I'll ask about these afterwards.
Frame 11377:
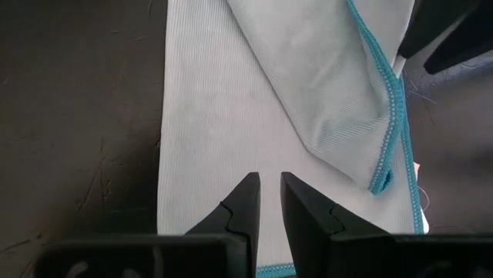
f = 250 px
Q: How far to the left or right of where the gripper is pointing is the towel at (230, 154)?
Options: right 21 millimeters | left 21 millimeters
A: left 21 millimeters
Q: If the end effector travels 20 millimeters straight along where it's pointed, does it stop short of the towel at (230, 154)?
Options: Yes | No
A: Yes
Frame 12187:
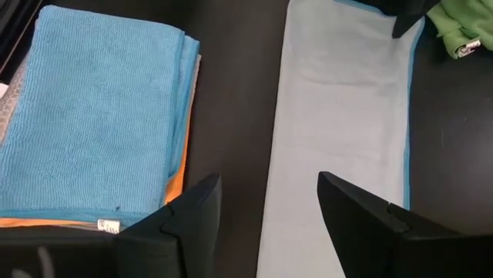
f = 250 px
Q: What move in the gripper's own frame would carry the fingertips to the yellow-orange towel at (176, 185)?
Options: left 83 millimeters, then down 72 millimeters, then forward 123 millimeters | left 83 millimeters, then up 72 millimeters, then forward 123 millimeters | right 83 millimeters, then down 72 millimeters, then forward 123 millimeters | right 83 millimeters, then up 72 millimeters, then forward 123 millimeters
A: left 83 millimeters, then down 72 millimeters, then forward 123 millimeters
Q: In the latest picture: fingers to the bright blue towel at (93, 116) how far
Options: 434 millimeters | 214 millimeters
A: 214 millimeters
